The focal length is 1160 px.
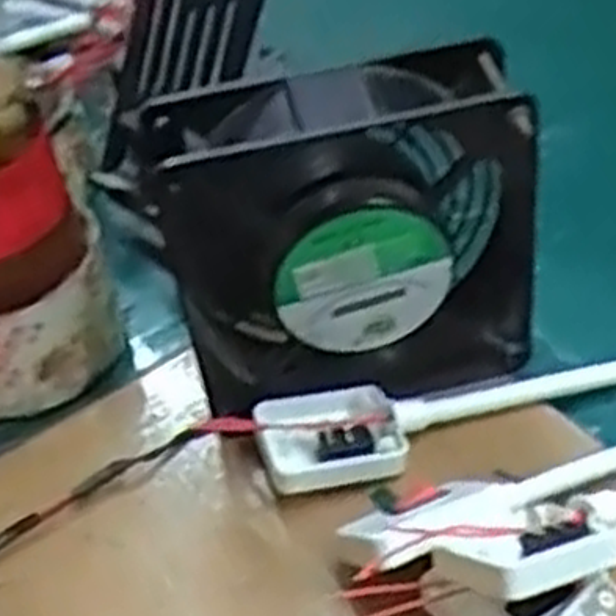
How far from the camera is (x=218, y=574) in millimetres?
382

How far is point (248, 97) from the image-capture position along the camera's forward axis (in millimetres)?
370

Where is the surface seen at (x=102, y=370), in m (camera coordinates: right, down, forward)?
(-0.079, 0.024, 0.451)

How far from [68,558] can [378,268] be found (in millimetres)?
142

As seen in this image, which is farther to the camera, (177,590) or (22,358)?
(22,358)

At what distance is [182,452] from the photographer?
417 millimetres

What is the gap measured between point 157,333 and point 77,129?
0.364ft

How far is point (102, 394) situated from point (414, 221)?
0.148 meters

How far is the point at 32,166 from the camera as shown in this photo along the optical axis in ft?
1.277

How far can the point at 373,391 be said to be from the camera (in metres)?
0.419

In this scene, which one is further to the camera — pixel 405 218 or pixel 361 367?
pixel 361 367

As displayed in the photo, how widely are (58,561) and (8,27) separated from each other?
274 millimetres

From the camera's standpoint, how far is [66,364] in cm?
43.8

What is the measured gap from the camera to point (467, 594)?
343 mm

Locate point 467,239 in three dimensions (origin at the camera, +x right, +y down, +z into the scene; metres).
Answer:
(0.052, -0.023, 0.381)

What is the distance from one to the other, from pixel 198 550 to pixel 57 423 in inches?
3.14

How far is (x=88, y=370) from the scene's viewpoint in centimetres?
44.7

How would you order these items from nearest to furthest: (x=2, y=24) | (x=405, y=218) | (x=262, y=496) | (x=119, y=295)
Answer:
(x=405, y=218), (x=262, y=496), (x=119, y=295), (x=2, y=24)

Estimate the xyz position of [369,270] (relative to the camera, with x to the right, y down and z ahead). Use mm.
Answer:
(20, -12, 380)

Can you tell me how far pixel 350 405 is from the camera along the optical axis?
0.413 meters

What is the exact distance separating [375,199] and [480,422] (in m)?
0.095

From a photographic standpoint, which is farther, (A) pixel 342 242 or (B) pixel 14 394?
(B) pixel 14 394

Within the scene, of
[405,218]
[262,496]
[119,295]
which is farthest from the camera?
[119,295]
